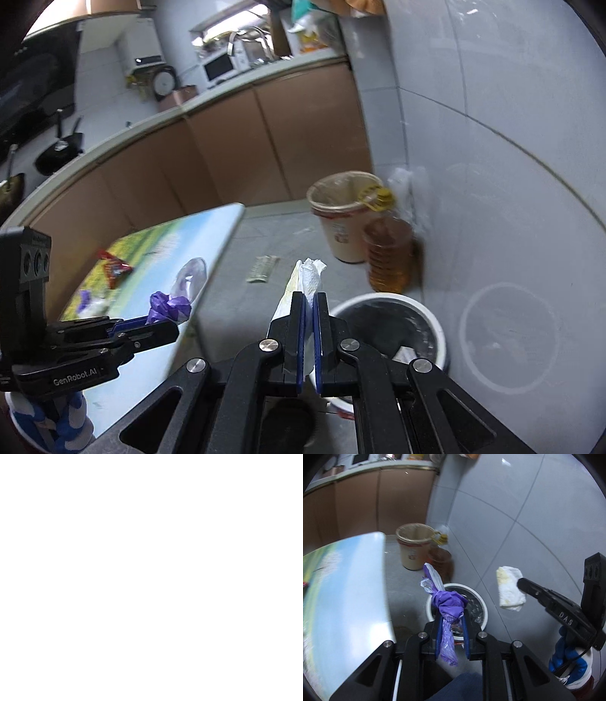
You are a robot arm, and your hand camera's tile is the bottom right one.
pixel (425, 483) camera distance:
66.4 cm
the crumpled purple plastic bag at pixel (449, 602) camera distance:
11.1 cm
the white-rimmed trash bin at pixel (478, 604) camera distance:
49.9 cm
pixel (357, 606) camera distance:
15.5 cm
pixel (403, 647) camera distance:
6.5 cm
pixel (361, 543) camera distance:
25.1 cm
